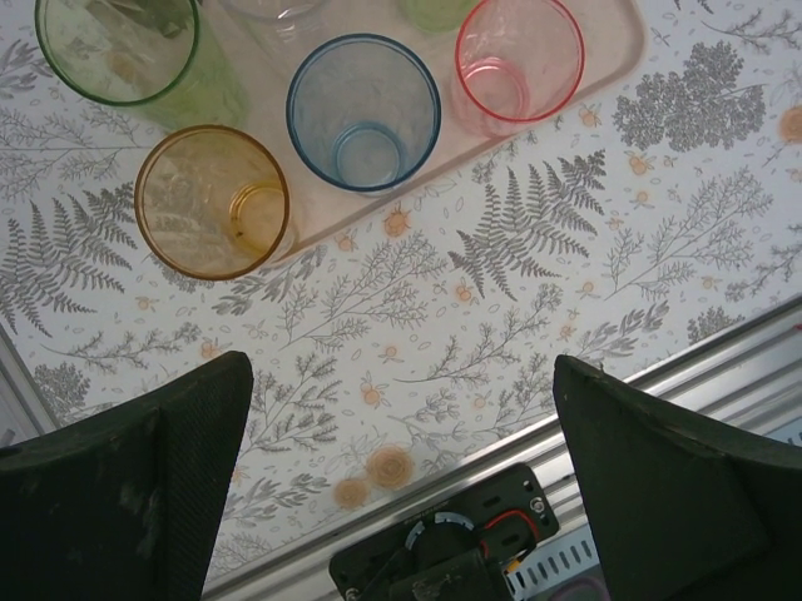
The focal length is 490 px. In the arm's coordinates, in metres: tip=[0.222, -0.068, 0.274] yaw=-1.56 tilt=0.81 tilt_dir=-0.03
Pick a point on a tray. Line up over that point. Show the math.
Tray: at (614, 30)
Where the gripper would land: (391, 304)
Error right in the image ≈ 0.185 m
Error up in the image ≈ 0.224 m
Image right, in the arm's axes = (cos(yaw), sin(yaw)) = (cos(-1.56), sin(-1.56)) = (0.011, -1.000)
Image up, in the arm's axes = (-sin(yaw), cos(yaw)) = (1.000, 0.011)
Move = error right * image right + error up * image up = 0.185 * (0.011, -1.000) + 0.224 * (1.000, 0.011) = (0.226, -0.183) m
Goal = tip + move = (0.222, -0.068) + (0.226, -0.183) = (0.448, -0.251) m
Distance to move = sqrt(0.226^2 + (-0.183)^2) = 0.291 m
Lined up before the move (within 0.02 m)? 0.291 >= 0.02, so no
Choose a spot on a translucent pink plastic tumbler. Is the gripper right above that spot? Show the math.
Translucent pink plastic tumbler: at (519, 56)
Where the gripper would land: (391, 304)
Error right in the image ≈ 0.103 m
Error up in the image ≈ 0.197 m
Image right, in the arm's axes = (cos(yaw), sin(yaw)) = (cos(-1.56), sin(-1.56)) = (0.011, -1.000)
Image up, in the arm's axes = (-sin(yaw), cos(yaw)) = (1.000, 0.011)
Move = error right * image right + error up * image up = 0.103 * (0.011, -1.000) + 0.197 * (1.000, 0.011) = (0.198, -0.101) m
Goal = tip + move = (0.222, -0.068) + (0.198, -0.101) = (0.420, -0.169) m
Distance to move = sqrt(0.198^2 + (-0.101)^2) = 0.222 m
Lined up (within 0.02 m)? 0.222 >= 0.02, so no
